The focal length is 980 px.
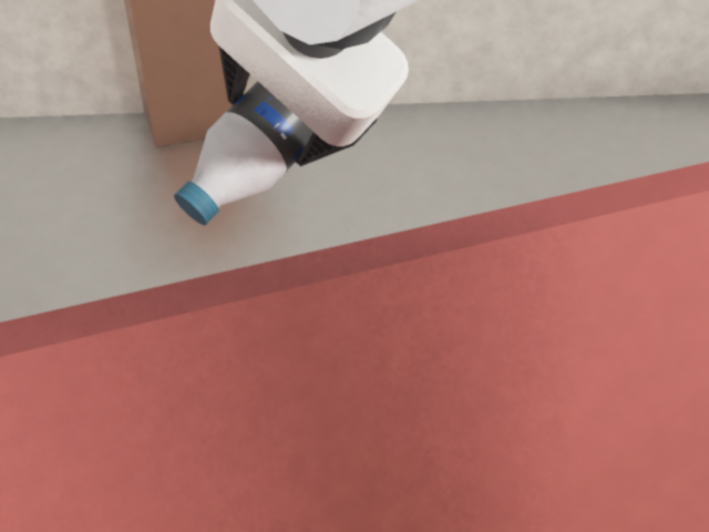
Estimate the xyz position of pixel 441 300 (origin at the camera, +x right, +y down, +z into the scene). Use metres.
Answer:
(0.039, 0.016, 0.441)

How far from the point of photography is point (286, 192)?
8.782 feet

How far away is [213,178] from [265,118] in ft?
0.180

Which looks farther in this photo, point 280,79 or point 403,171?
point 403,171

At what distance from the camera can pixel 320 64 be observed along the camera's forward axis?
1.750 feet

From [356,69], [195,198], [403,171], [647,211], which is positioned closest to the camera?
[647,211]

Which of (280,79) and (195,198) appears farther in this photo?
(195,198)

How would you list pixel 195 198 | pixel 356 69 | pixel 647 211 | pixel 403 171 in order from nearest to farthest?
1. pixel 647 211
2. pixel 356 69
3. pixel 195 198
4. pixel 403 171

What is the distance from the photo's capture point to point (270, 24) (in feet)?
1.743

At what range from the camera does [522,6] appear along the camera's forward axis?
281.9 cm

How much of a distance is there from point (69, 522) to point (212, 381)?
0.333 ft

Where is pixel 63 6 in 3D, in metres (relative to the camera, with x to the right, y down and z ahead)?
(-0.820, -0.732, 2.760)

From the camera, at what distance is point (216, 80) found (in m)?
2.774

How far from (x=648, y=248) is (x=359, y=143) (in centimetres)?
241.5

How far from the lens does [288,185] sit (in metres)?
2.700

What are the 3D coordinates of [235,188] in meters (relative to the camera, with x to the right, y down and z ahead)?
(-0.082, -0.053, 0.671)

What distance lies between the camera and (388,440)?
0.493 metres

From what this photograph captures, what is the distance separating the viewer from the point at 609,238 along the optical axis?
0.452 meters

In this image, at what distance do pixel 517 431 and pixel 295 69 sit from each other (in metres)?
0.230

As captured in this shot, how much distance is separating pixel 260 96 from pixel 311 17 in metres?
0.264

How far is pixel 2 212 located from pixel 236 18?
89.39 inches

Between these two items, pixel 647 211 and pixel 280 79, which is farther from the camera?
pixel 280 79

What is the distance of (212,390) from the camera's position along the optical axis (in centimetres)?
42.9
